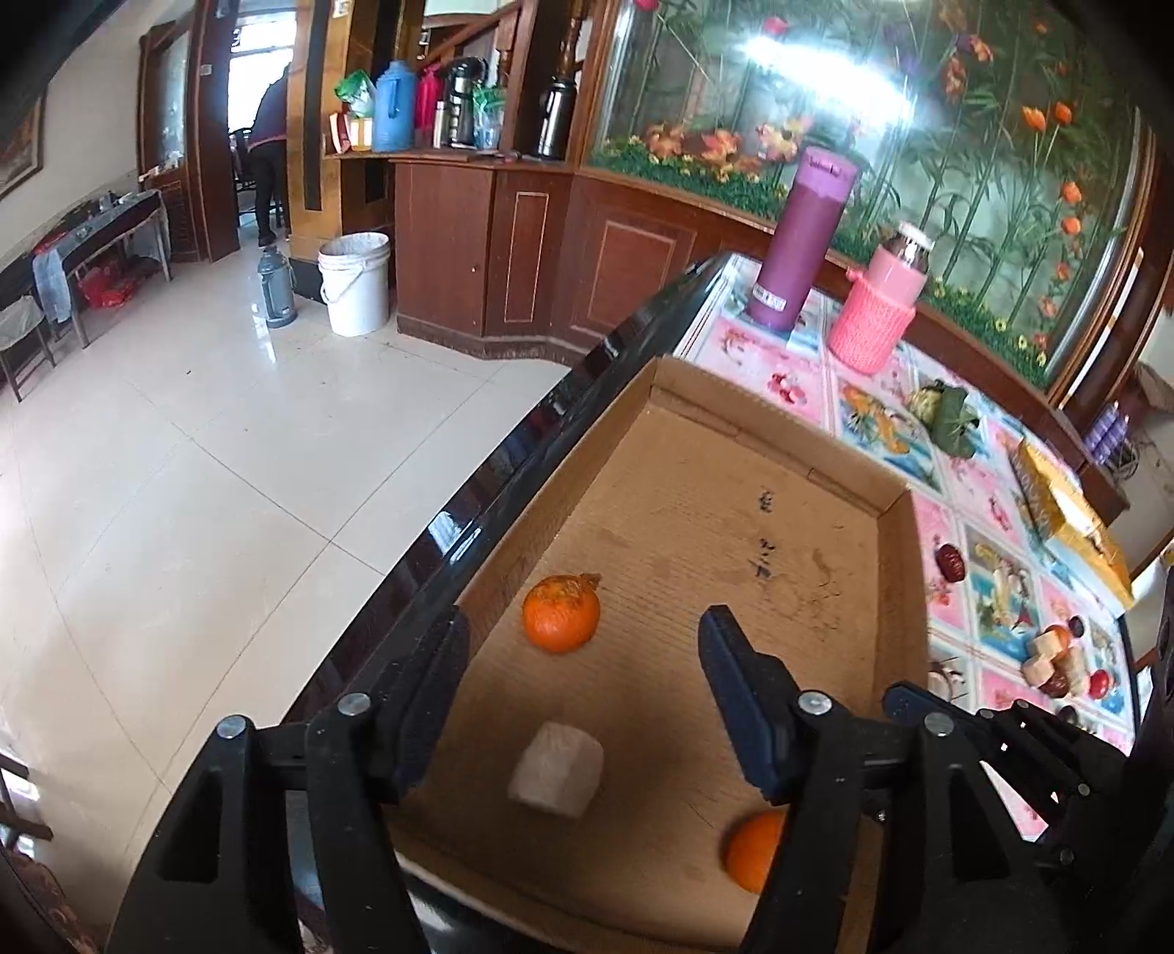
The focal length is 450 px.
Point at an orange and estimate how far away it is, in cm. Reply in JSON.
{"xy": [560, 613], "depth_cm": 16.8}
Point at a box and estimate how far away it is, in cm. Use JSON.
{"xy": [891, 587], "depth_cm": 22.8}
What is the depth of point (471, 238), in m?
1.25
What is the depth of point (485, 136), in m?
1.16
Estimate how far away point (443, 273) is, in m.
1.38
